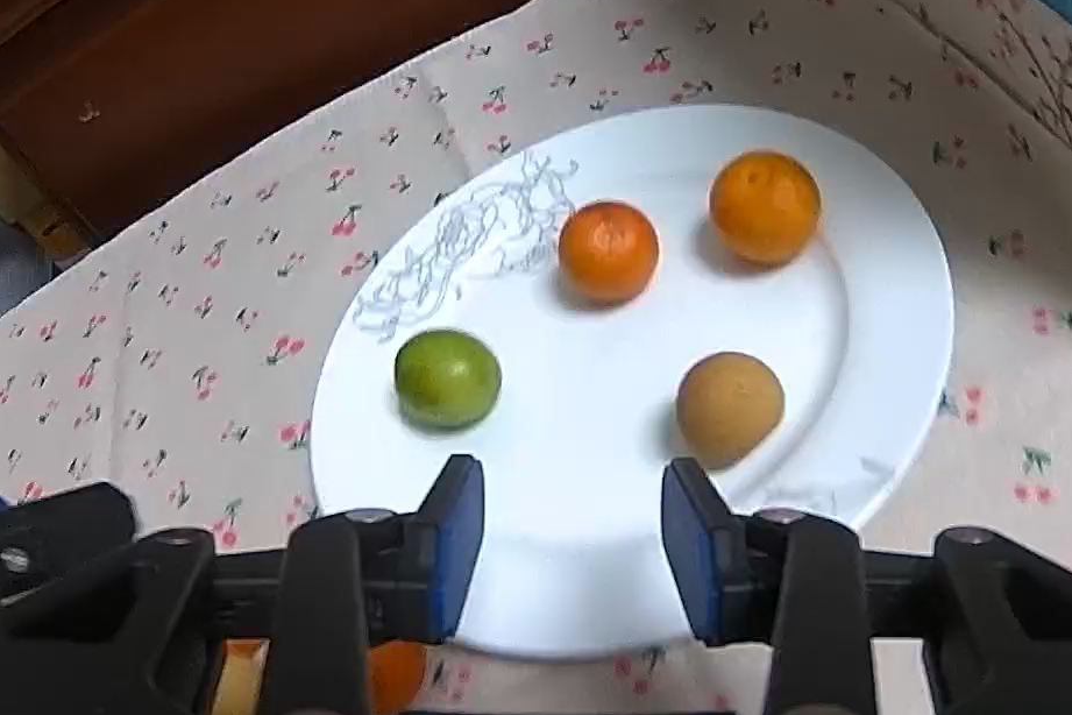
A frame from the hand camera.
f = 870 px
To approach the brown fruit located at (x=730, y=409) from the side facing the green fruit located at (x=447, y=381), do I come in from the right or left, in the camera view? Left.
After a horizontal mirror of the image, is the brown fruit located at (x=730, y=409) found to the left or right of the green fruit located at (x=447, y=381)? Left.
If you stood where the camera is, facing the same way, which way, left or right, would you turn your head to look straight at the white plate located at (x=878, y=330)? Right.
